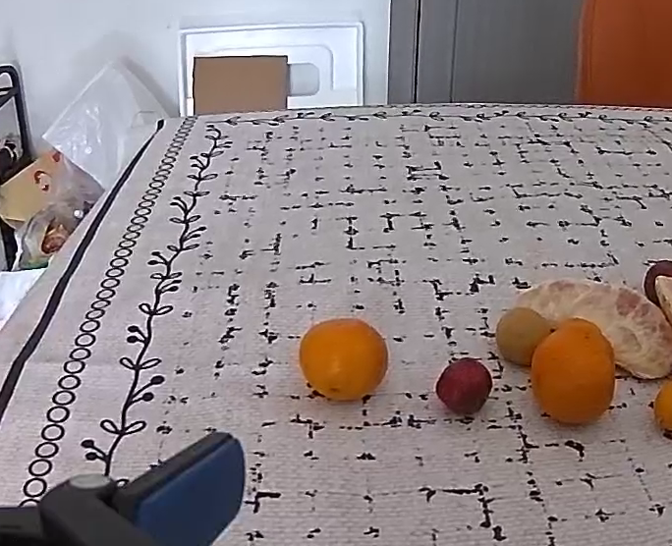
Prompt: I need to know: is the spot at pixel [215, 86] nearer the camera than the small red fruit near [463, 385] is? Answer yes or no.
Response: No.

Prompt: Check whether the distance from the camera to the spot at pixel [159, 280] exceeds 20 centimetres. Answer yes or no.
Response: Yes.

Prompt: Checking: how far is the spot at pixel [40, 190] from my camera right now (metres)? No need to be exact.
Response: 1.71 metres from the camera.

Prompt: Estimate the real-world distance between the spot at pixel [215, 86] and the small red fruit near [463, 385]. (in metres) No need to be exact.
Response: Best guess: 1.61 metres.

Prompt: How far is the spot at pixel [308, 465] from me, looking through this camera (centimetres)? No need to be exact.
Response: I'd say 29 centimetres.

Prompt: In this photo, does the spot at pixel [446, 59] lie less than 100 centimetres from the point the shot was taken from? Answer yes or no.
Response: No.

